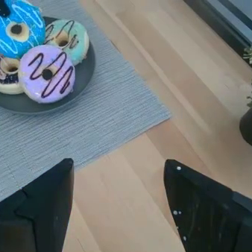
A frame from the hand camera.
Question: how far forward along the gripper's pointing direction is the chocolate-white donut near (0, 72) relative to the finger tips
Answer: 0.273 meters

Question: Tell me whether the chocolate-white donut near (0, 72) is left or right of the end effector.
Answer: left

